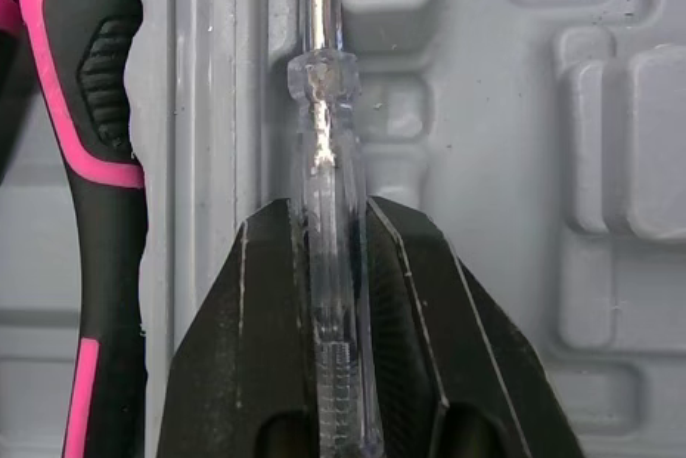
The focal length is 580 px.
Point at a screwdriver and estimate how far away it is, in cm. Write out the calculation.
Position in the image: (329, 195)
Edges: (295, 172), (361, 168)
Apparent span = √((361 - 295)² + (172 - 168)²) = 66 px
Real span ≈ 1.2 cm
Depth = focal length · real span / apparent span = 580 · 1.2 / 66 = 10.5 cm
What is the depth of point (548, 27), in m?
0.103
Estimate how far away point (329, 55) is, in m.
0.100
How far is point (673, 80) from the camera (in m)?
0.088
